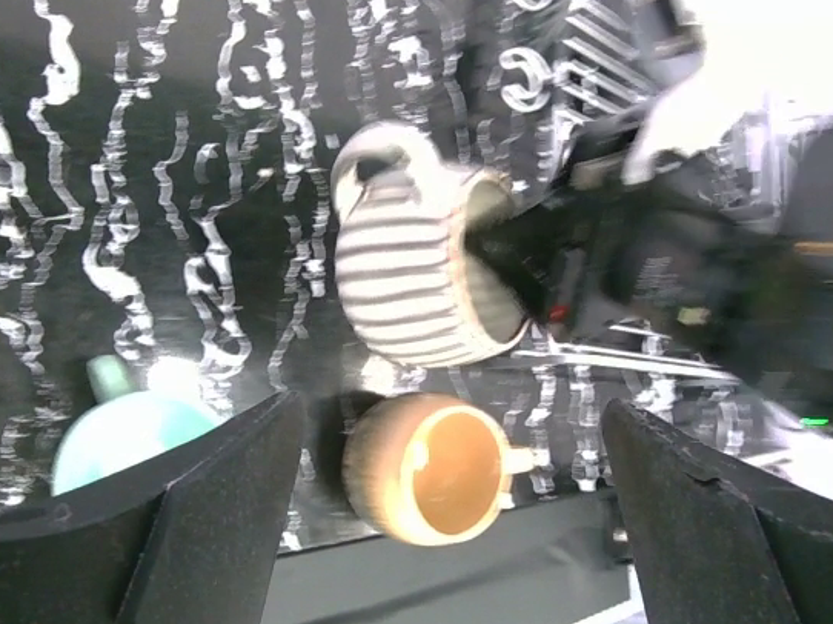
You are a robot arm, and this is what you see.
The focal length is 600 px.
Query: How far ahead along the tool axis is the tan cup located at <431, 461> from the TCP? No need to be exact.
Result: To be level with the tan cup located at <431, 461>, the gripper must still advance 13 cm.
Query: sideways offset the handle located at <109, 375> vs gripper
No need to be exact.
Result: The sideways correction needed to align the end effector with the handle located at <109, 375> is 18 cm left.
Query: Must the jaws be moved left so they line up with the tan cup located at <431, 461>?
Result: yes
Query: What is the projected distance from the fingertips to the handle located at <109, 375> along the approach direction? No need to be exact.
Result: Counting only the direction the gripper points, the handle located at <109, 375> is ahead of the jaw tips by 10 cm.
